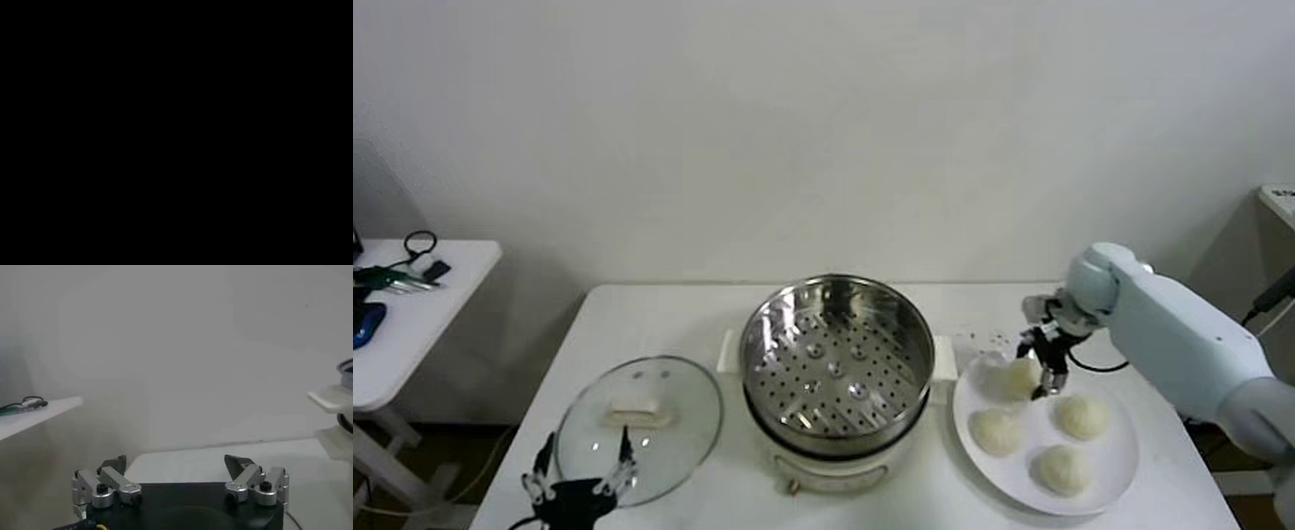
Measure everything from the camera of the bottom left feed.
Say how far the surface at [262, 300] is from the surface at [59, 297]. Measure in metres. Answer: 0.550 m.
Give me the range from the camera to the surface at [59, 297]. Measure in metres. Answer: 0.689 m.
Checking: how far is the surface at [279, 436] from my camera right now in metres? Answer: 0.661 m.
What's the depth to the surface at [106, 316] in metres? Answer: 0.675 m.
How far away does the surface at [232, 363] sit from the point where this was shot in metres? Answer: 0.643 m.
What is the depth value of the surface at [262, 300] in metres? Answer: 0.601 m.
